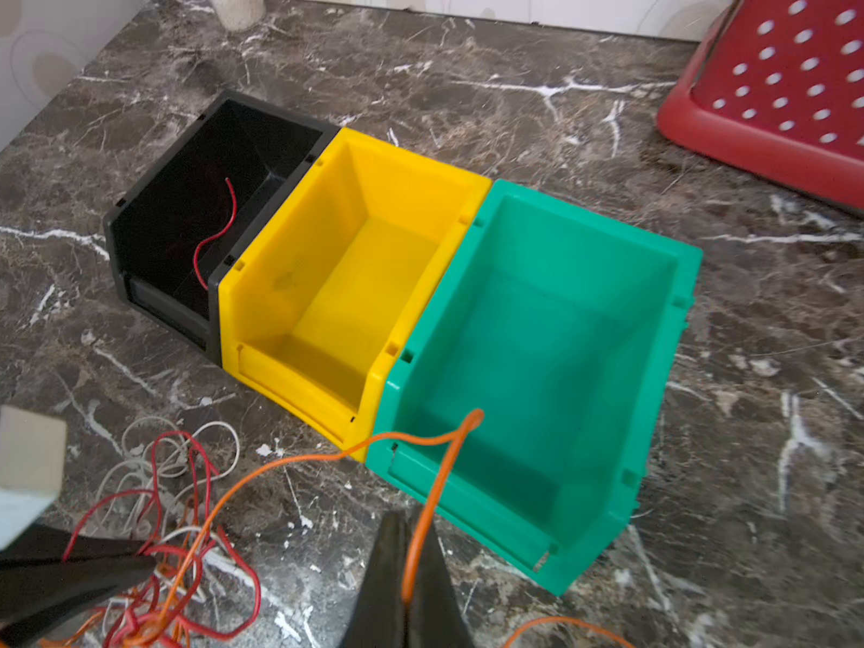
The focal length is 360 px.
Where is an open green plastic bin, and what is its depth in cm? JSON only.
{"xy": [602, 221], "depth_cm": 20.8}
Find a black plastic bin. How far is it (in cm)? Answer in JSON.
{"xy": [159, 185], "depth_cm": 27.6}
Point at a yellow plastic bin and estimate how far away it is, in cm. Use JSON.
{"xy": [406, 159], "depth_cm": 24.8}
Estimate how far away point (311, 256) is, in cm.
27.4
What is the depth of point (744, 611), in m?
0.20
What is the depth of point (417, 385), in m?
0.21
